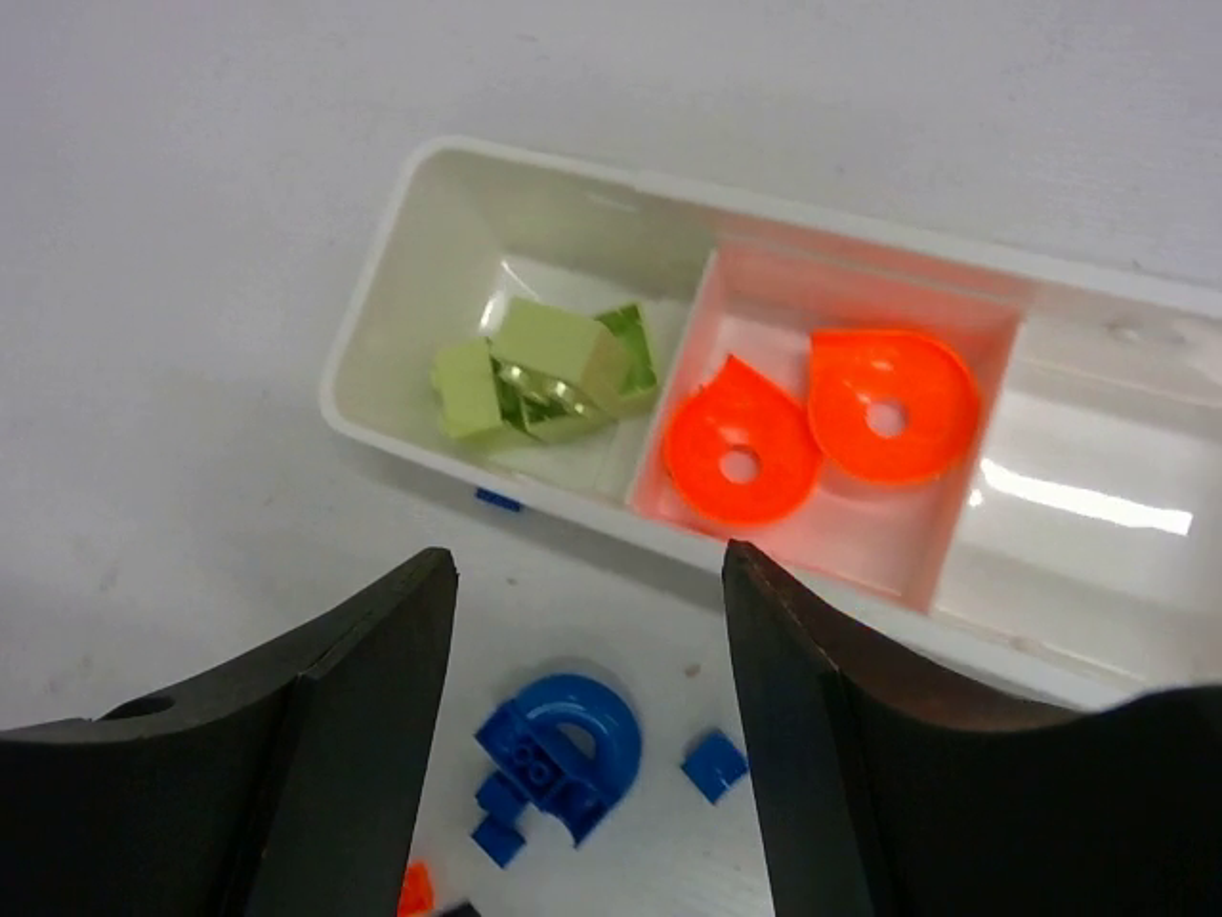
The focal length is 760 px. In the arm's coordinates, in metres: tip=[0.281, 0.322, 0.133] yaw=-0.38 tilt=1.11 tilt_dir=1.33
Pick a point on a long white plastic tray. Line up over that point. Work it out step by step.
Long white plastic tray: pixel (1054, 568)
Where the gripper would land: (690, 590)
Offset right in the image: about 0.109 m
Offset up in the image: about 0.004 m
Image right, in the arm's axes = (cos(yaw), sin(yaw)) = (cos(-0.38), sin(-0.38)) = (0.929, -0.371)
Image up, in the arm's axes = (-sin(yaw), cos(yaw)) = (0.371, 0.929)
Move = offset right * image right + offset up * image up = 0.109 * (0.929, -0.371) + 0.004 * (0.371, 0.929) = (0.103, -0.037) m
Target = tip + move = (0.281, 0.322) + (0.103, -0.037) = (0.384, 0.285) m
Length of the move = sqrt(0.103^2 + (-0.037)^2) = 0.109 m
Lined up before moving (within 0.02 m)? 0.109 >= 0.02, so no
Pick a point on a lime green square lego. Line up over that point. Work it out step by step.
Lime green square lego: pixel (562, 344)
Where the gripper would land: (690, 590)
Offset right in the image: about -0.024 m
Offset up in the image: about 0.067 m
Image right, in the arm's axes = (cos(yaw), sin(yaw)) = (cos(-0.38), sin(-0.38)) = (0.929, -0.371)
Image up, in the arm's axes = (-sin(yaw), cos(yaw)) = (0.371, 0.929)
Move = offset right * image right + offset up * image up = -0.024 * (0.929, -0.371) + 0.067 * (0.371, 0.929) = (0.003, 0.071) m
Target = tip + move = (0.281, 0.322) + (0.003, 0.071) = (0.284, 0.393) m
Length of the move = sqrt(0.003^2 + 0.071^2) = 0.071 m
Lined up before moving (within 0.02 m)? 0.071 >= 0.02, so no
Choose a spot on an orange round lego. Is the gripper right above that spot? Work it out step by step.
Orange round lego: pixel (892, 411)
Where the gripper would land: (690, 590)
Offset right in the image: about 0.066 m
Offset up in the image: about 0.050 m
Image right, in the arm's axes = (cos(yaw), sin(yaw)) = (cos(-0.38), sin(-0.38)) = (0.929, -0.371)
Image up, in the arm's axes = (-sin(yaw), cos(yaw)) = (0.371, 0.929)
Move = offset right * image right + offset up * image up = 0.066 * (0.929, -0.371) + 0.050 * (0.371, 0.929) = (0.080, 0.022) m
Target = tip + move = (0.281, 0.322) + (0.080, 0.022) = (0.361, 0.344) m
Length of the move = sqrt(0.080^2 + 0.022^2) = 0.083 m
Lined up (within 0.02 m)? 0.083 >= 0.02, so no
